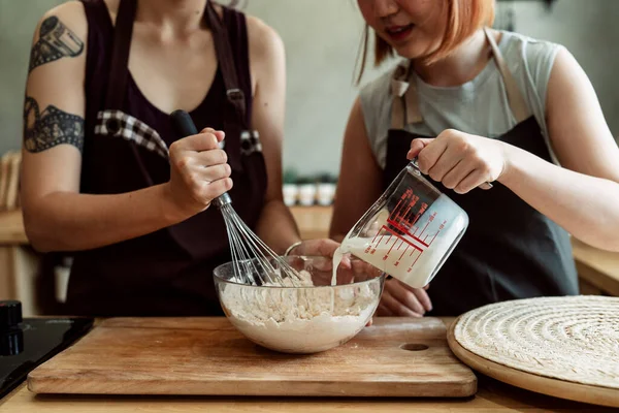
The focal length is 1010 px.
Operator: How far from the camera would you say the glass mixing bowl is? Tell me briefly.
Robot: Roughly 114.3 cm from the viewpoint.
Operator: How far into the scene is the glass measuring cup @ (408, 229), counting from the camera? Answer in a sentence.
Robot: The glass measuring cup @ (408, 229) sits about 115.0 cm away.
Operator: What distance is the wooden cutting board from the camera at? Tell me briefly.
Robot: Around 115.7 cm.
Operator: Let me check the distance from the glass measuring cup @ (408, 229) to the wooden cutting board @ (254, 364). Answer in a sentence.
Robot: That's roughly 23.5 cm.
